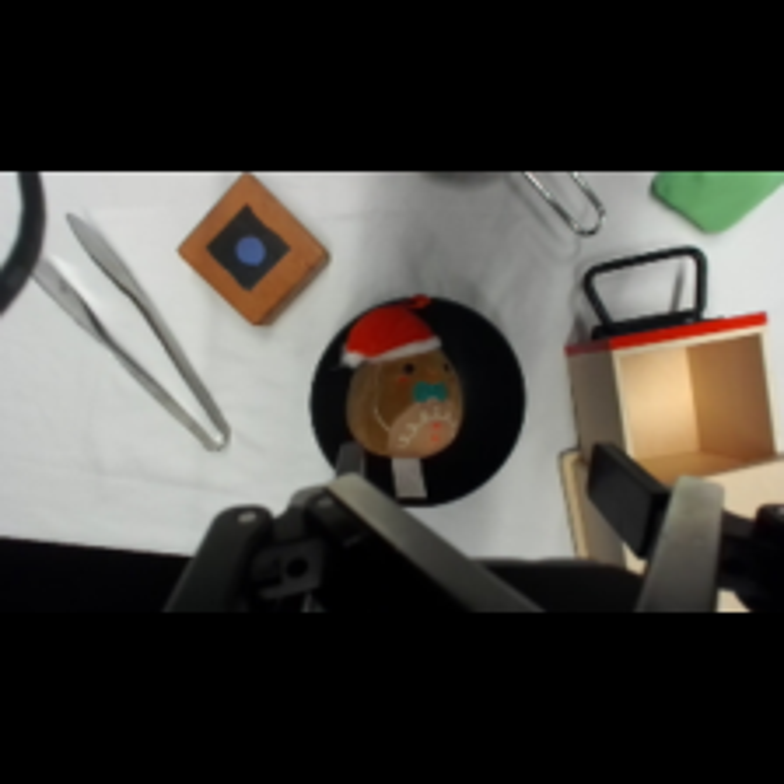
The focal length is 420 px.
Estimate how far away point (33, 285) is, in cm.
38.5
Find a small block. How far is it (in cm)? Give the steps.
Pixel: (250, 246)
Endpoints: (213, 211), (297, 295)
Size in the image = sqrt((297 - 213)**2 + (295 - 211)**2) = 119 px
Real size ~ 9.3 cm
Distance from the camera = focal length * real size / size in the image = 420 * 9.3 / 119 = 32.8 cm
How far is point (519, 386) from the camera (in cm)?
34.4
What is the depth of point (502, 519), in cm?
43.0
